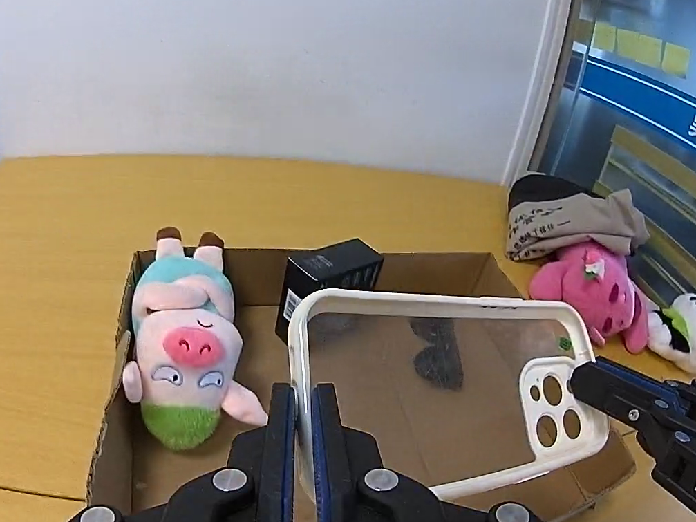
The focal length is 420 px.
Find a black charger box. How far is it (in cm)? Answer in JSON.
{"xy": [351, 264], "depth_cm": 42.1}
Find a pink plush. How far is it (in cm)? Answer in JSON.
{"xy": [585, 276], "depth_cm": 52.6}
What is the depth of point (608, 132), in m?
0.806
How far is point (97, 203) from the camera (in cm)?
68.2
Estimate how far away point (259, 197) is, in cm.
77.4
